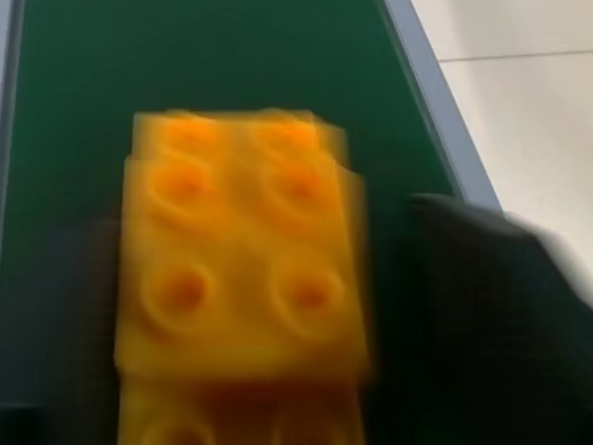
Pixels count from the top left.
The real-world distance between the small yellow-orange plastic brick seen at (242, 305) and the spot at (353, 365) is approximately 16 millimetres.
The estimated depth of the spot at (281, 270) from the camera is 87 millimetres.
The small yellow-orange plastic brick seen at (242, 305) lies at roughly 84 millimetres from the camera.
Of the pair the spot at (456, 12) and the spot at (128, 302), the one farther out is the spot at (456, 12).
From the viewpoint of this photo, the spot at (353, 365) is 83 millimetres away.
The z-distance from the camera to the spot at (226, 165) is 96 millimetres.
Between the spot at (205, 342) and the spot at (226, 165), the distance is 28 millimetres.
